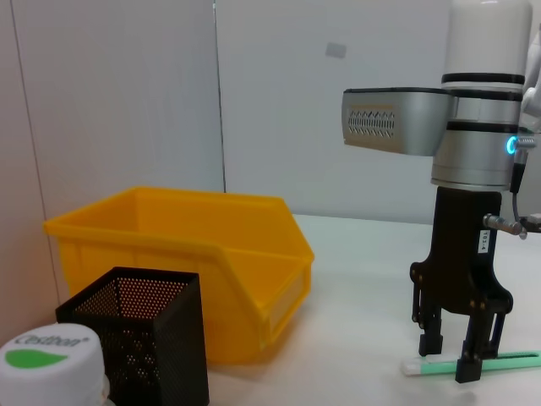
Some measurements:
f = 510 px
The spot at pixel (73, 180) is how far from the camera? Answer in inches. 22.4 in.
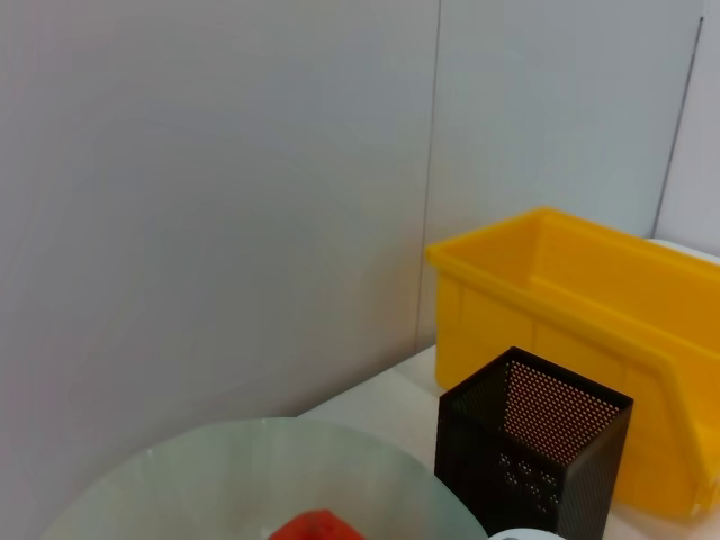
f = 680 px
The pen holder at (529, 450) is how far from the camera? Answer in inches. 12.4 in.
